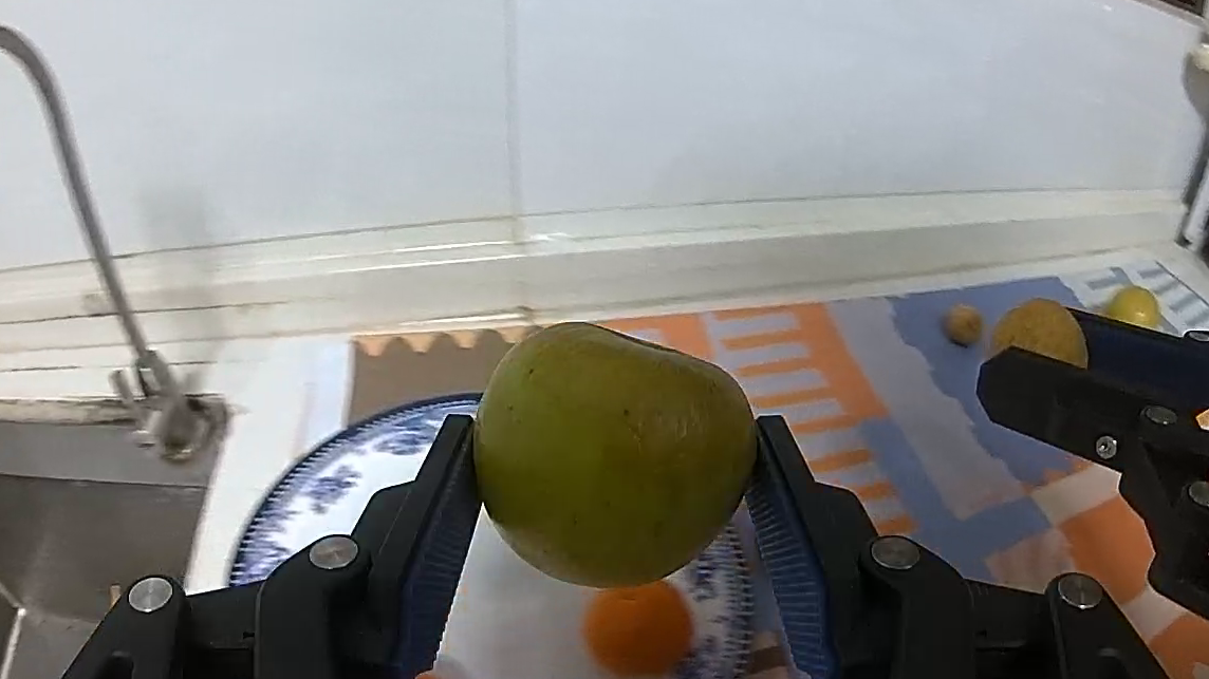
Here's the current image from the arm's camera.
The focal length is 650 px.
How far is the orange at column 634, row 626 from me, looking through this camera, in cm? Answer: The depth is 20.3 centimeters.
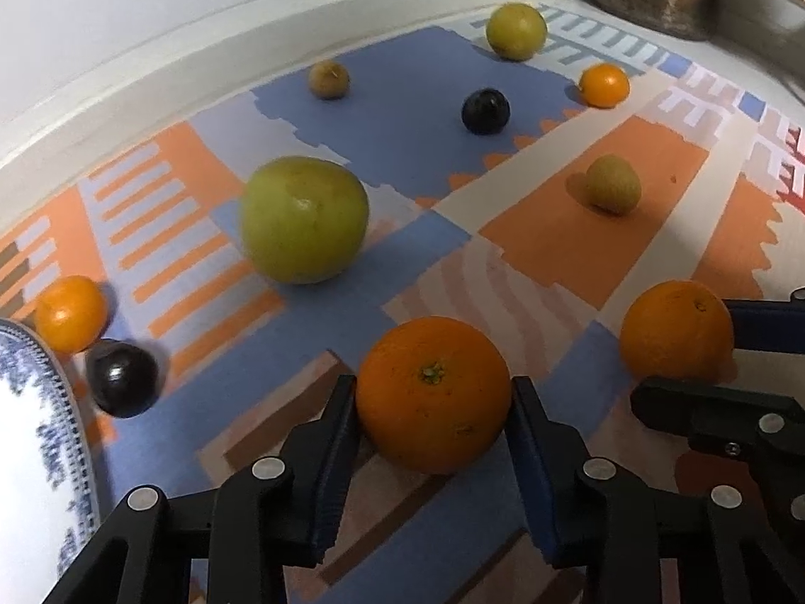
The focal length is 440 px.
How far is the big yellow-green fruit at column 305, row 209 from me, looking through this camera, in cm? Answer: The depth is 13.9 centimeters.
